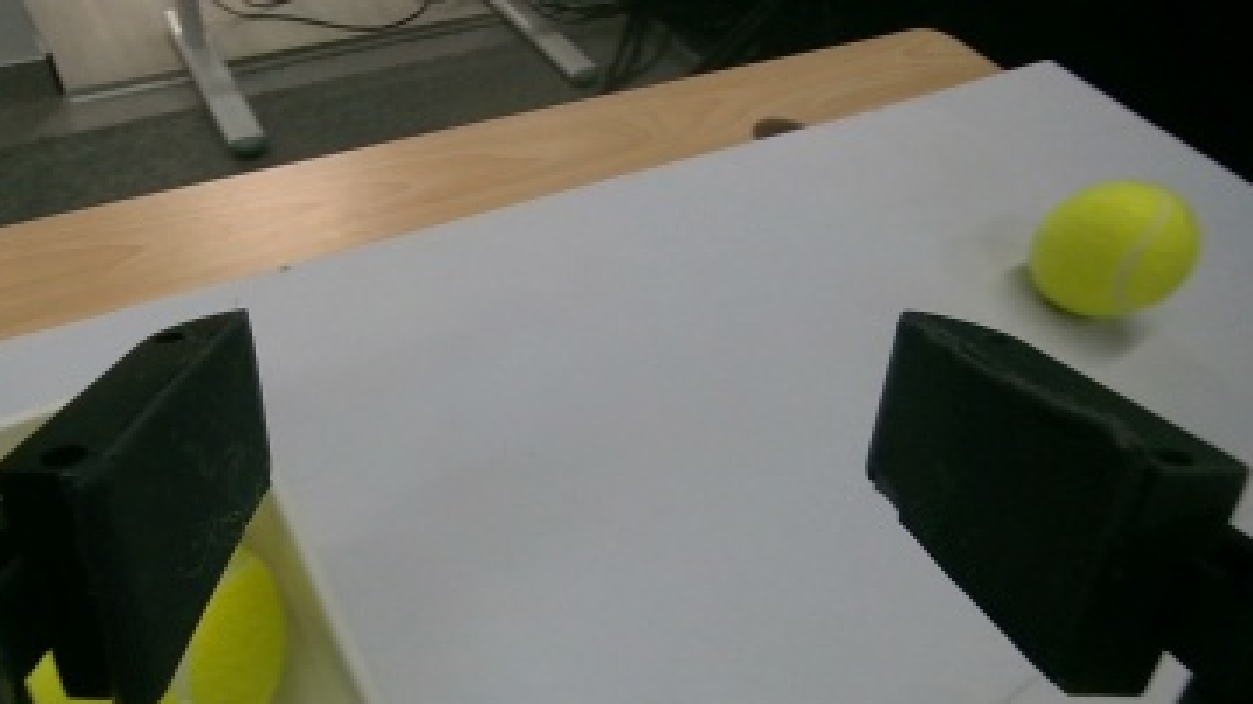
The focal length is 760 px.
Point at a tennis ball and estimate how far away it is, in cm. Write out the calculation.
Pixel: (1118, 243)
Edges: (1114, 183), (1114, 316)
Apparent span = 316 - 183 = 133 px
Actual span ≈ 6.4 cm
Depth = focal length * actual span / apparent span = 760 * 6.4 / 133 = 36.6 cm
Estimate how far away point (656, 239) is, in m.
0.392
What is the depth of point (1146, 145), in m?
0.521
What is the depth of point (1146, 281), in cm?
35.6
